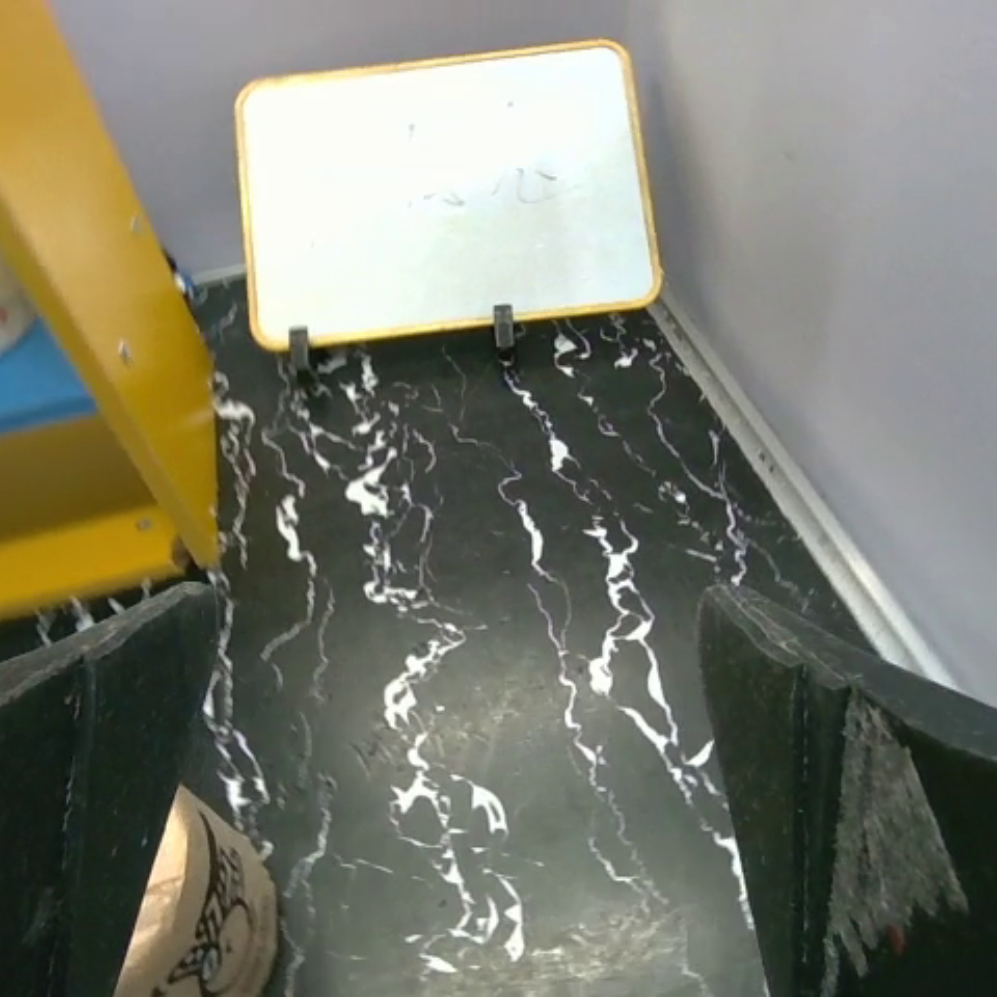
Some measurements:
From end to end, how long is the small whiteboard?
29.8 centimeters.
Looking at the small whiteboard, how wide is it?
20.8 centimeters.
